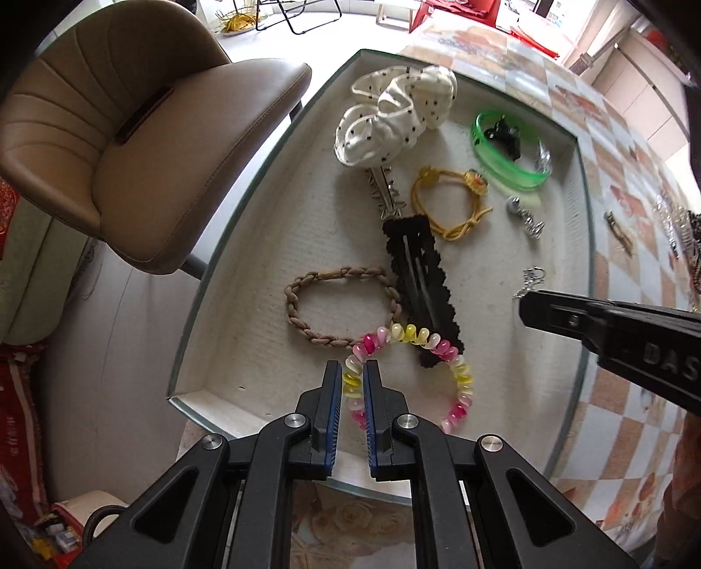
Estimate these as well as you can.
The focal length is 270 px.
Q: distance between the black hair clip at (421, 280) and the spot at (323, 335)? Reply in plain English.
Estimated: 5.9 cm.
Under 18 cm from the camera, the white dotted scrunchie at (390, 114)? (Y/N)
Y.
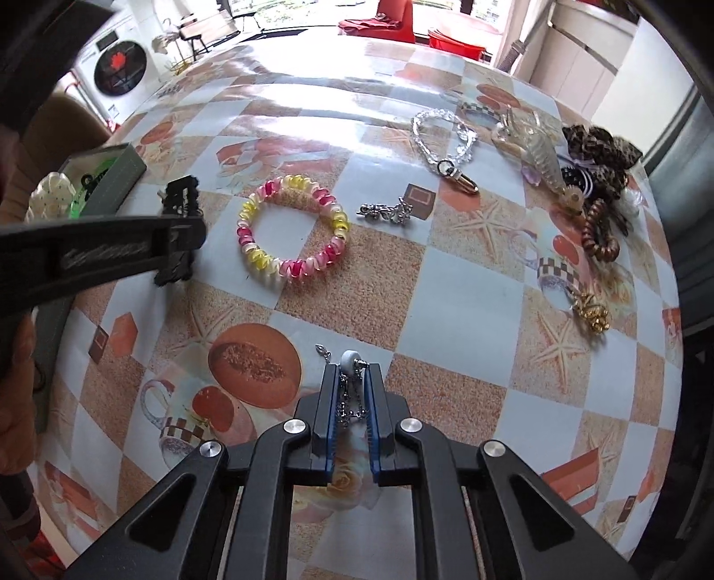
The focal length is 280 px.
Q: distance between the white bead at (348, 361) and the spot at (263, 316)? Reply in plain English.
Estimated: 5.1 cm.
Under 6 cm from the camera, the white bead at (348, 361)? (Y/N)
N.
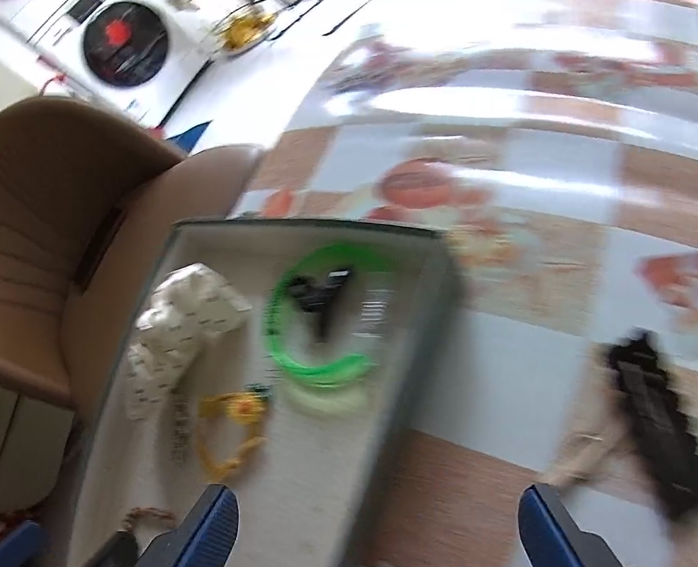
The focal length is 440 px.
Q: distance between the spot at (90, 285) and the spot at (70, 89)? Reply in plain English.
Estimated: 128.0 cm.
Under 30 cm from the camera, the spot at (350, 414)? (Y/N)
Y.
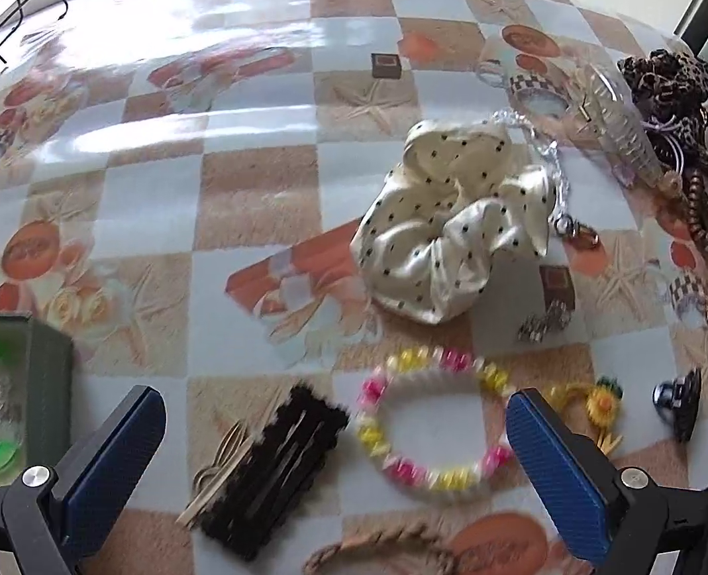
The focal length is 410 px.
Q: distance between the spot at (322, 485) and the green box at (51, 383)? Reply in plain English.
Estimated: 13.3 cm.
Under 10 cm from the camera, the spot at (505, 242)? (Y/N)
N.
